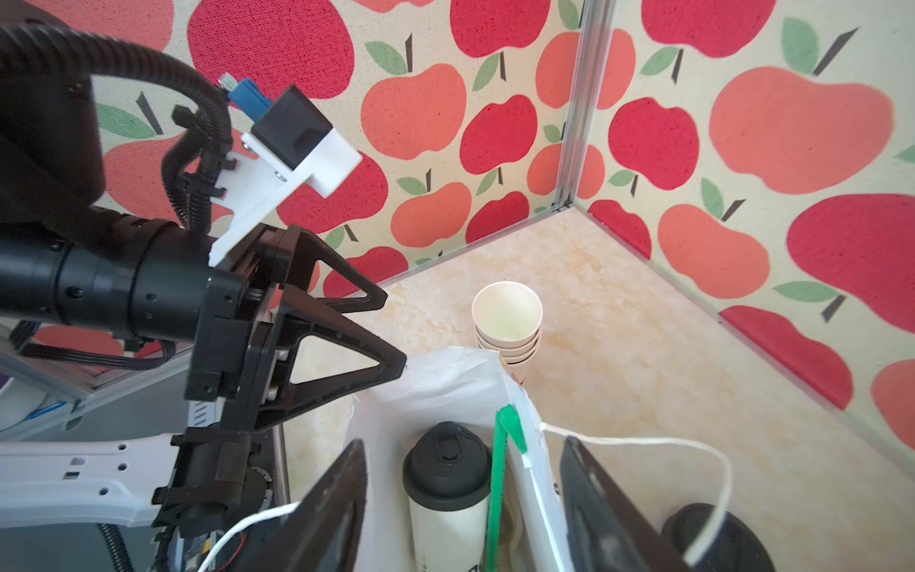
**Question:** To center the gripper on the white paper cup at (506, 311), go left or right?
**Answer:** The side of the gripper that the white paper cup at (506, 311) is on is the right.

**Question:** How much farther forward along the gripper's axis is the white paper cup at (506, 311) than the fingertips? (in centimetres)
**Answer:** The approach-axis offset between the TCP and the white paper cup at (506, 311) is 30.7 cm.

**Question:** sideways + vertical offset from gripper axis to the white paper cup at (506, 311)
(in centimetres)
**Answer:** The alignment correction needed for the white paper cup at (506, 311) in gripper coordinates is 6.1 cm right and 14.5 cm down.

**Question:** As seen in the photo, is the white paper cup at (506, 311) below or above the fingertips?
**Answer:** In the photo, the white paper cup at (506, 311) is above the fingertips.

